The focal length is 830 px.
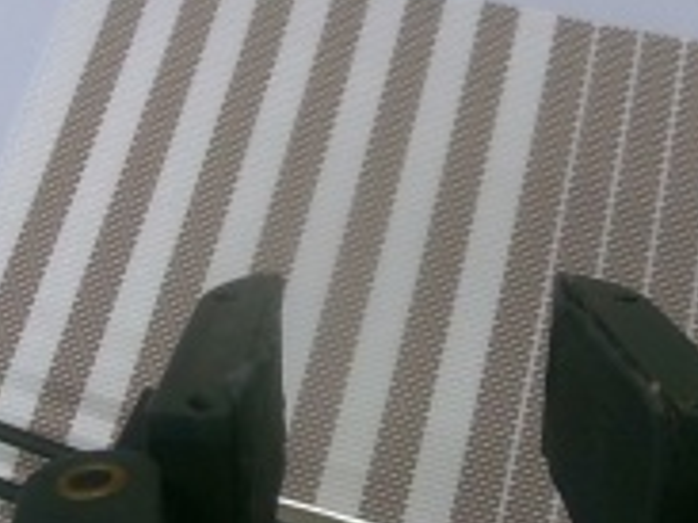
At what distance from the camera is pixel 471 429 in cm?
21.3

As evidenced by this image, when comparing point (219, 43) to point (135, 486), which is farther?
point (219, 43)

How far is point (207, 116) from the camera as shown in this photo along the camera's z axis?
0.245 meters

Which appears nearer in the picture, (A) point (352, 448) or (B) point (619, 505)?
(B) point (619, 505)

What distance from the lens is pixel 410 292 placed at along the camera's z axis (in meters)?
0.225

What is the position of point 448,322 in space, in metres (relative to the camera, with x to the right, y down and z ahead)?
(0.026, 0.016, 0.222)

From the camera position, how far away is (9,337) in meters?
0.227

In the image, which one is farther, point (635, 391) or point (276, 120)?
point (276, 120)

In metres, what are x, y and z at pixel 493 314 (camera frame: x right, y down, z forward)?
(0.039, 0.014, 0.222)

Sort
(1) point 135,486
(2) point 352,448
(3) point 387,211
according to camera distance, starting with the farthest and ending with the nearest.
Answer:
1. (3) point 387,211
2. (2) point 352,448
3. (1) point 135,486

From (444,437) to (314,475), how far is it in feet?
0.114

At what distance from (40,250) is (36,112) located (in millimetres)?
44

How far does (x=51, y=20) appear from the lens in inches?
10.20

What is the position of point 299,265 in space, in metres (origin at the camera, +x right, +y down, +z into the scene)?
(-0.014, 0.001, 0.229)

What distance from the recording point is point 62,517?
6.4cm

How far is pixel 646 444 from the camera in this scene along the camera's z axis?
0.073 m

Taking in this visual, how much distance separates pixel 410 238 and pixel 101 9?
4.80 inches

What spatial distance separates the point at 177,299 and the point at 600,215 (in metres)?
0.119

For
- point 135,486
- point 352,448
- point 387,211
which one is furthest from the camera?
point 387,211

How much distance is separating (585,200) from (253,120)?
9.8 cm

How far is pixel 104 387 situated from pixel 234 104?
90 millimetres

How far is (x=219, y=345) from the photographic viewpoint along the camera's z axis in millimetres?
86

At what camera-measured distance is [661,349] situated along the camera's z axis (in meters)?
0.081
